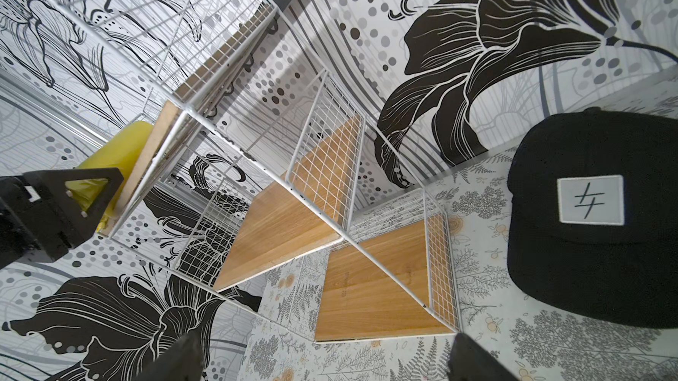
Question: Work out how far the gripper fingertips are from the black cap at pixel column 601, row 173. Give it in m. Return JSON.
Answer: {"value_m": 0.336}

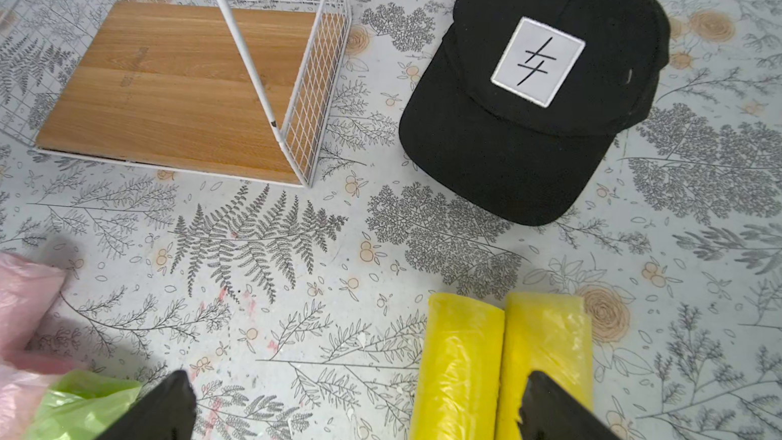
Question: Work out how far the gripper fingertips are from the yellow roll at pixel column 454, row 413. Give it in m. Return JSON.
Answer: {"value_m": 0.137}

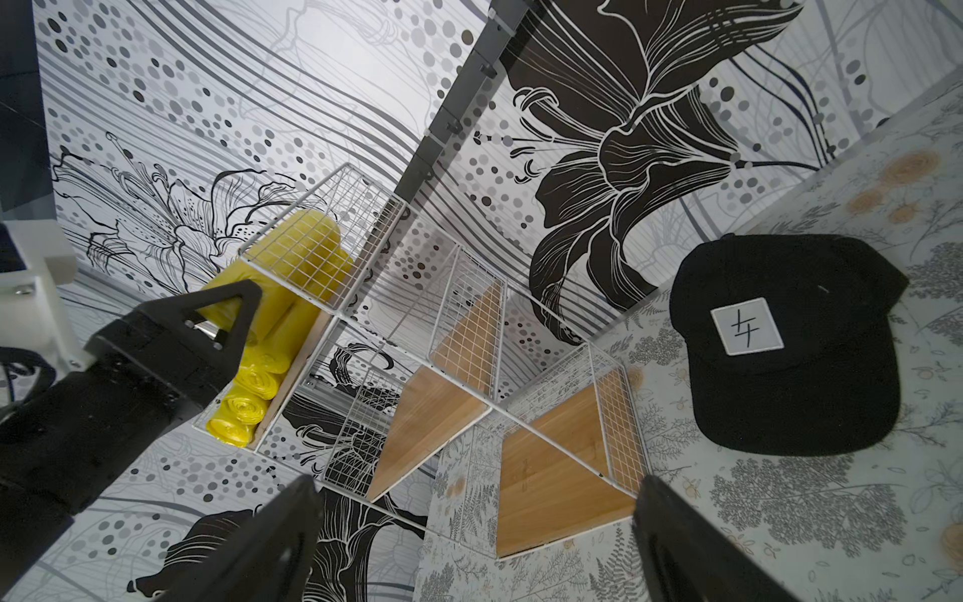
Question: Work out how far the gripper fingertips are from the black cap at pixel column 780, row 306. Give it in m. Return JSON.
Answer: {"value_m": 0.365}

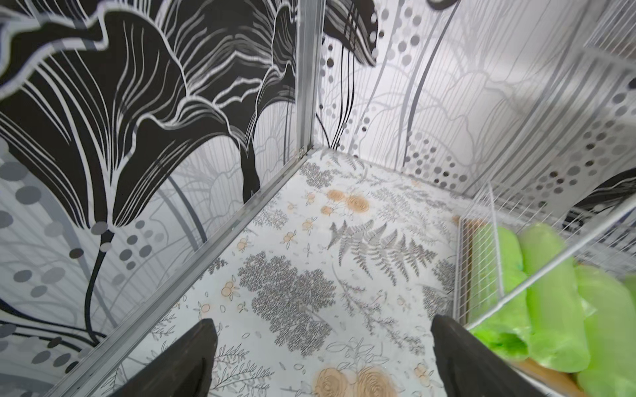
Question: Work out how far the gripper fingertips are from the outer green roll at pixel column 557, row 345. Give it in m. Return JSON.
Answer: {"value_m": 0.245}

